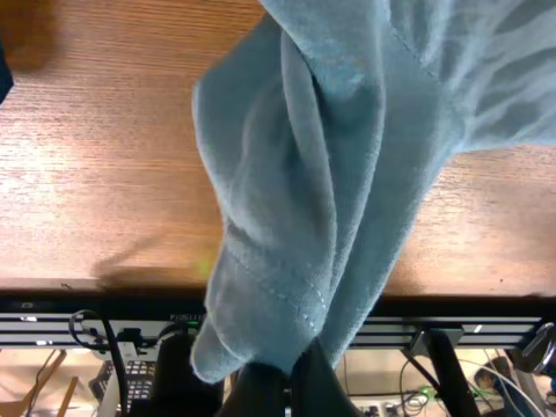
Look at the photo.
The depth of pixel (150, 180) minus the depth of pixel (166, 61) comes out to 54 millimeters.
The actual distance between pixel (439, 45) and pixel (139, 57) is close to 176 millimeters.
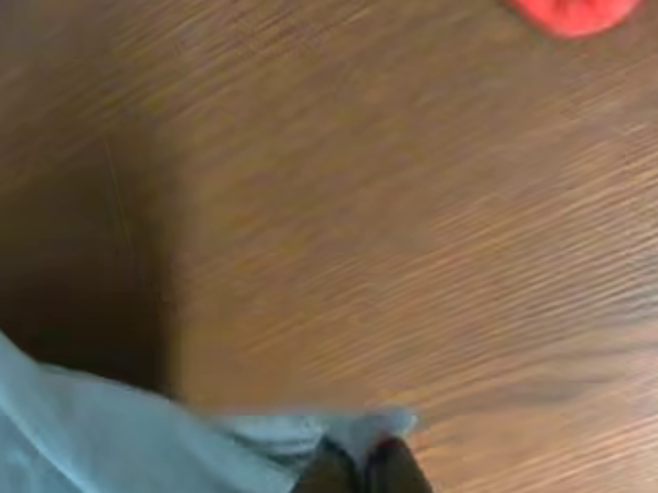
The actual distance between pixel (528, 80) and pixel (467, 381) is close to 119 millimeters.
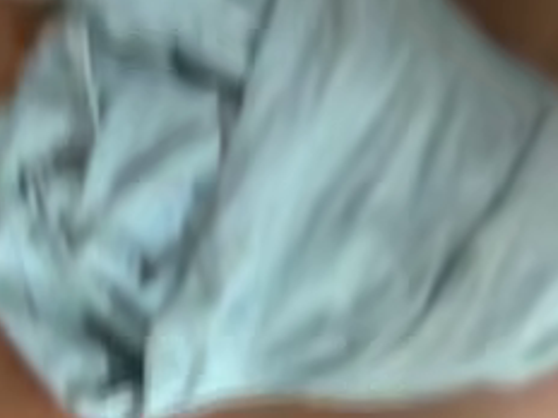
The actual distance between pixel (51, 335) and pixel (32, 142) is close to 77 millimeters.
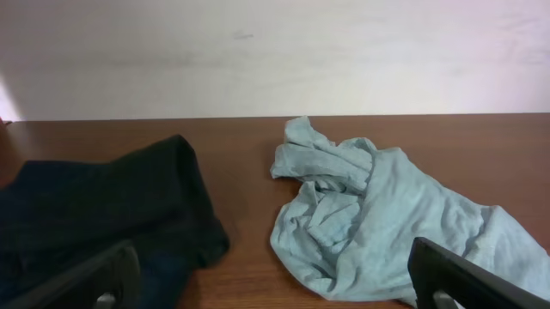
The actual distance between pixel (172, 272) and pixel (124, 15) is close to 491 millimeters.
